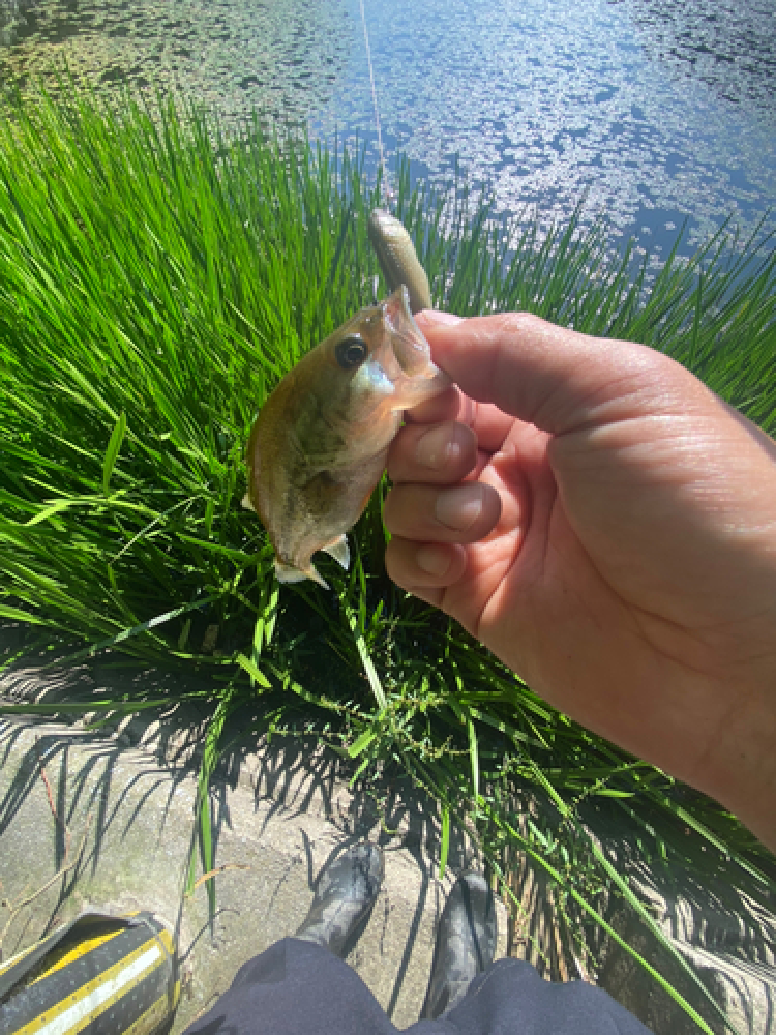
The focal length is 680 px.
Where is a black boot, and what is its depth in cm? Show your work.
Position in the image: (462, 944)
Endpoints: (439, 1015), (481, 876)
Apparent span = sqrt((481 - 439)^2 + (1015 - 876)^2) = 145 px
Actual span: about 22.0 cm
Distance from the camera = focal length * actual span / apparent span = 680 * 22.0 / 145 = 103.2 cm
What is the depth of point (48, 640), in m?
1.196
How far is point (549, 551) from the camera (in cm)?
90.5
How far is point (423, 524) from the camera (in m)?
0.882
